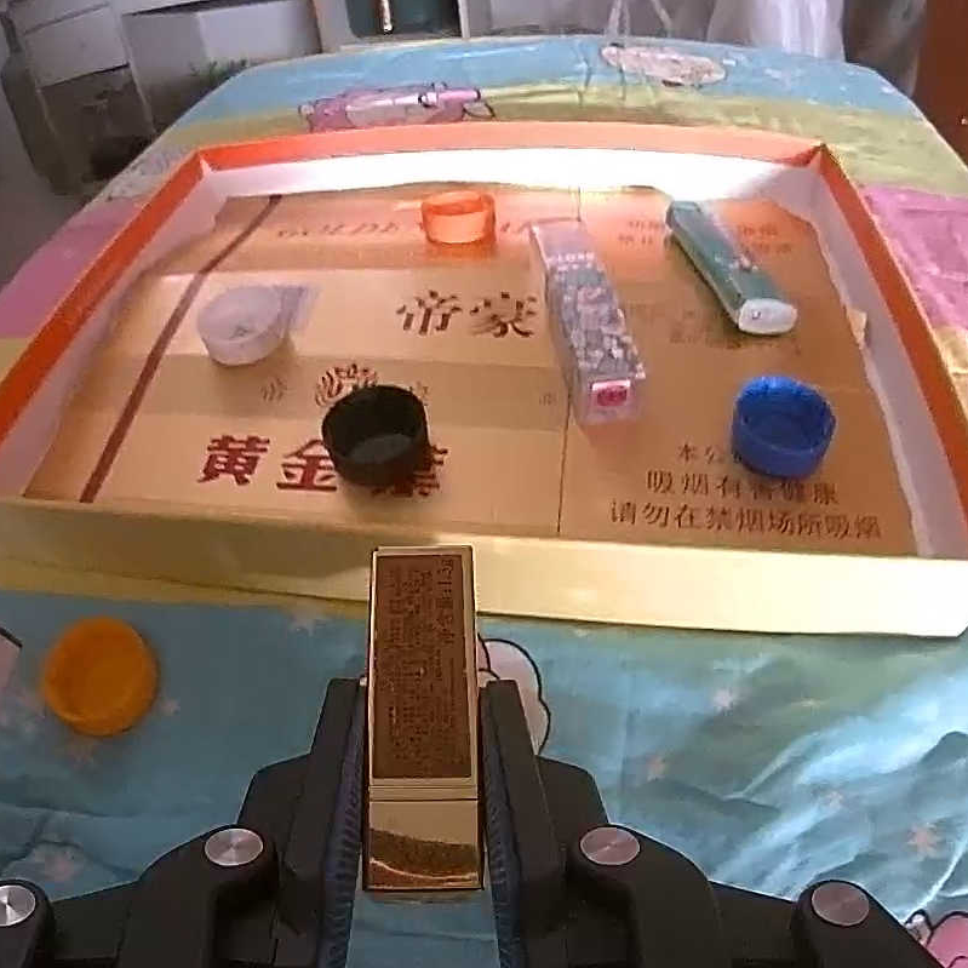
Operator: From the camera's view, which side of the orange cap near (97, 676) faces away from the white cap near (245, 325), left or right, so a sideways reach there won't hit the white cap near (245, 325)?
Robot: left
Operator: Would sliding the blue cap near (782, 419) a little leftward in the image bring it nearer to the orange cap near (97, 676)?
Robot: yes
Operator: If you swept your eyes up from the bottom edge of the picture, which of the orange cap near (97, 676) or the black cap near (373, 439) would you come to first?
Robot: the orange cap
Operator: To get the white cap near (245, 325) more centred, should the arm rotate the camera a bit right?
Robot: no
